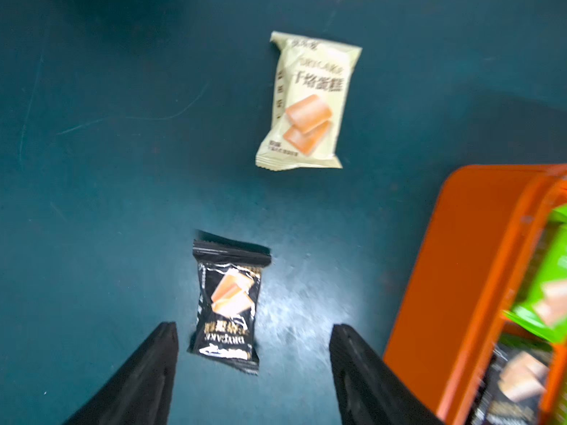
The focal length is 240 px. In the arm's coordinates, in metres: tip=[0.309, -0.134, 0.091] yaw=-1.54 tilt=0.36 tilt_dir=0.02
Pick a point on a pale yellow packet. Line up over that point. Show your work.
Pale yellow packet: at (306, 103)
Where the gripper would land: (255, 273)
Gap right in the image ≈ 0.030 m
Gap up in the image ≈ 0.098 m
Image right, in the arm's axes = (cos(yaw), sin(yaw)) = (cos(-1.54), sin(-1.54)) = (0.031, -1.000)
Image up, in the arm's axes = (-sin(yaw), cos(yaw)) = (1.000, 0.031)
Move = gap right × image right + gap up × image up = 0.030 × (0.031, -1.000) + 0.098 × (1.000, 0.031) = (0.099, -0.027) m
Target = tip + move = (0.309, -0.134) + (0.099, -0.027) = (0.408, -0.161) m
Distance to move = √(0.099² + (-0.027)²) = 0.103 m
Lined up already (within 0.02 m)? 0.103 ≥ 0.02, so no
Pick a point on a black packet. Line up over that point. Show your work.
Black packet: at (229, 303)
Where the gripper would land: (255, 273)
Gap right in the image ≈ -0.018 m
Gap up in the image ≈ -0.018 m
Image right, in the arm's axes = (cos(yaw), sin(yaw)) = (cos(-1.54), sin(-1.54)) = (0.031, -1.000)
Image up, in the arm's axes = (-sin(yaw), cos(yaw)) = (1.000, 0.031)
Move = gap right × image right + gap up × image up = -0.018 × (0.031, -1.000) + (-0.018) × (1.000, 0.031) = (-0.019, 0.017) m
Target = tip + move = (0.309, -0.134) + (-0.019, 0.017) = (0.290, -0.117) m
Distance to move = √((-0.019)² + 0.017²) = 0.025 m
Lined up already (within 0.02 m)? 0.025 ≥ 0.02, so no
